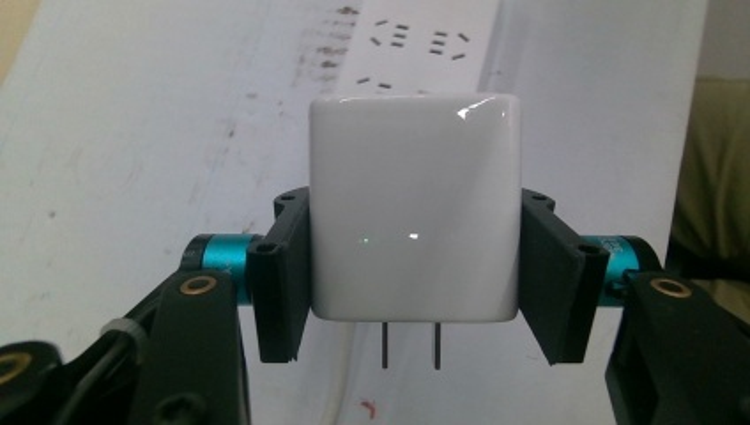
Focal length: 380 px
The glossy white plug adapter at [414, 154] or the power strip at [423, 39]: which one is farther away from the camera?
The power strip.

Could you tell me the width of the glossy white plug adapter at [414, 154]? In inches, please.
2 in.

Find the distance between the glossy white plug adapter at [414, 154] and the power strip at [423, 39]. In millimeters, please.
182 mm.

